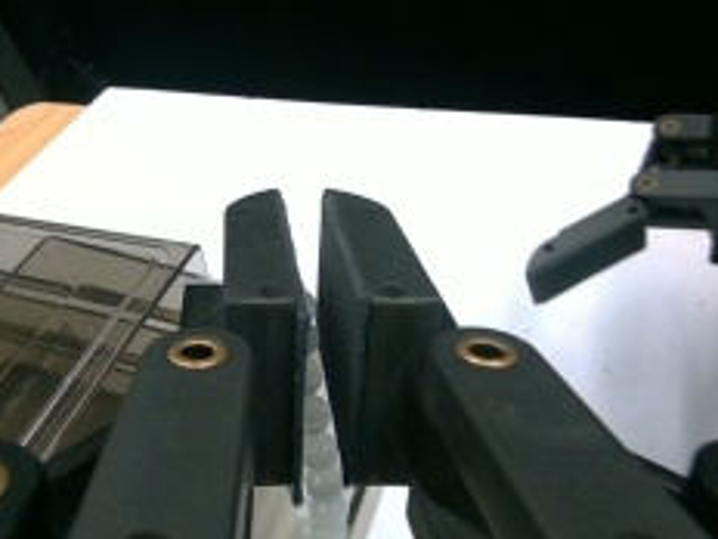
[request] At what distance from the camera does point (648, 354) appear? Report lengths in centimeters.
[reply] 30.5 centimeters
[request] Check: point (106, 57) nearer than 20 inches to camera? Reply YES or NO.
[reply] NO
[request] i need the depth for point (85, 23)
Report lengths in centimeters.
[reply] 117.0 centimeters
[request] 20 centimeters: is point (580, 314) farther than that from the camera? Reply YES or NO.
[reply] YES
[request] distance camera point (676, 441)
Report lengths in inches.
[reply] 10.8 inches
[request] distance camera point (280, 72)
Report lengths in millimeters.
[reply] 1006 millimeters
